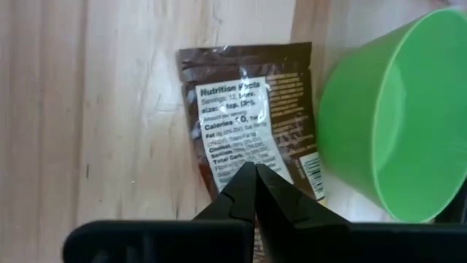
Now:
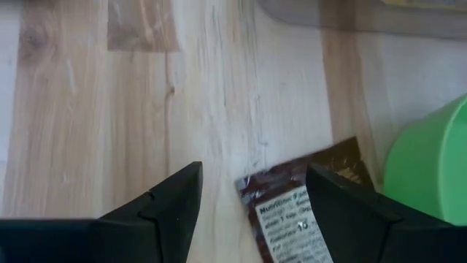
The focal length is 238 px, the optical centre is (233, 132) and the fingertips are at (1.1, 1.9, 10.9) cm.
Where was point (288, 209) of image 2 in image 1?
[230, 98]
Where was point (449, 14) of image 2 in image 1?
out of view
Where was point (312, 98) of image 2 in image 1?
out of view
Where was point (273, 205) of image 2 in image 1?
[216, 90]
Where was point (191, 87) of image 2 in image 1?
out of view
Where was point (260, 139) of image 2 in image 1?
[216, 14]
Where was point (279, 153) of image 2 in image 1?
[234, 35]
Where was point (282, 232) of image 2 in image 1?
[218, 121]
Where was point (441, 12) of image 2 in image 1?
out of view
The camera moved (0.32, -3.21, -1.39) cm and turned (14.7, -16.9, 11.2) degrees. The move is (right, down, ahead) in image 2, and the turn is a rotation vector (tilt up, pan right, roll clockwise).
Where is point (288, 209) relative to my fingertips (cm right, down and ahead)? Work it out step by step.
Same point in image 1: (230, 98)
Lens distortion: small
Without the rotation = (230, 98) rotated by (-14.7, 16.9, -11.2) degrees = (301, 153)
Parallax in y = 153 − 209 = -56 px
Pixels from centre = 153 − 132 = 21 px
Depth = (focal length × move down − pixels from centre × move ahead) / parallax = (238 × (-3.21) − 21 × (-1.39)) / (-56) = (-763.98 − (-29.19)) / (-56) = -734.79 / (-56) = 13.1 cm
Right of the camera = (x − centre x) × depth / focal length = (288 − 233) × 13.1 / 238 = 3.0 cm
Down from the camera = (y − centre y) × depth / focal length = (209 − 132) × 13.1 / 238 = 4.2 cm
From the fingertips = (right, down, depth) − fingertips = (3.0, 4.2, 13.1) − (1.1, 1.9, 10.9) = (1.9, 2.3, 2.2) cm
If I closed now, would that point be between the fingertips? no
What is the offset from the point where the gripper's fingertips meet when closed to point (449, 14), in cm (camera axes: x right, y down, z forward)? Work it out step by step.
Same point in image 1: out of view, so can't triangulate
Depth ≈ 16.7 cm
Right of the camera = (x − centre x) × depth / focal length = (449 − 233) × 16.7 / 238 = 15.2 cm
Down from the camera = (y − centre y) × depth / focal length = (14 − 132) × 16.7 / 238 = -8.3 cm
From the fingertips = (right, down, depth) − fingertips = (15.2, -8.3, 16.7) − (1.1, 1.9, 10.9) = (14.1, -10.2, 5.8) cm
If I closed now, would that point be between the fingertips? no
